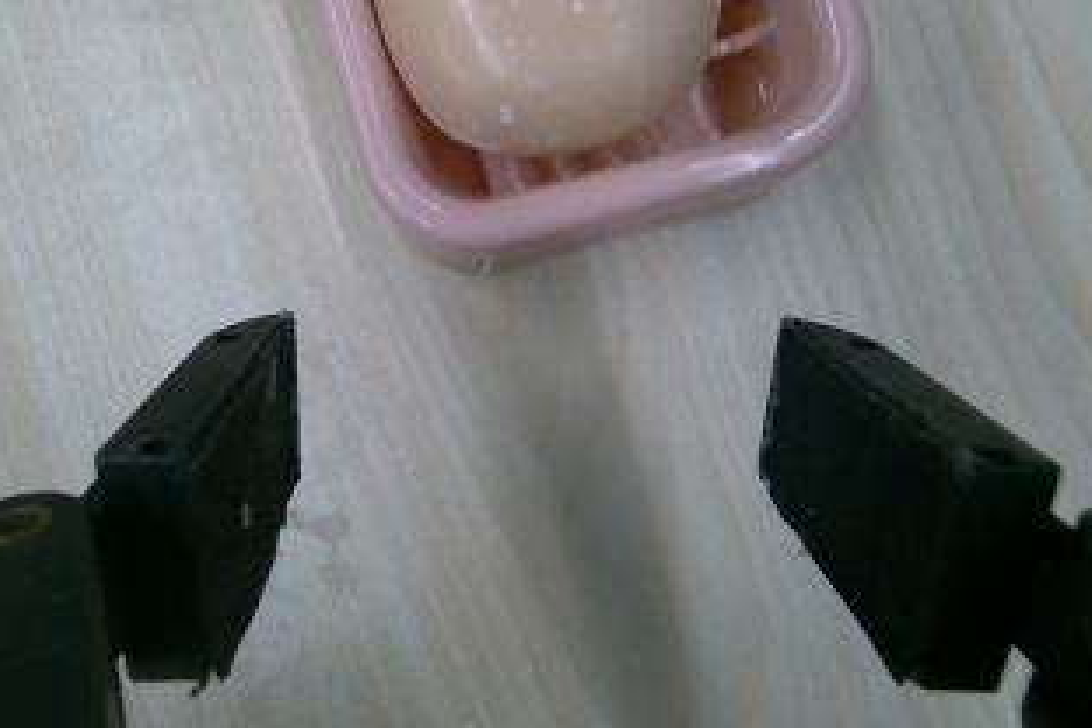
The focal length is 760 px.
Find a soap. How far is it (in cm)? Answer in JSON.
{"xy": [540, 1], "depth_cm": 11.1}
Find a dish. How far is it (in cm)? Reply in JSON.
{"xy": [799, 99], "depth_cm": 12.2}
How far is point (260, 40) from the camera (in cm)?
15.8
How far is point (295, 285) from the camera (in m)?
0.157
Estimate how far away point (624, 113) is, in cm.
11.7
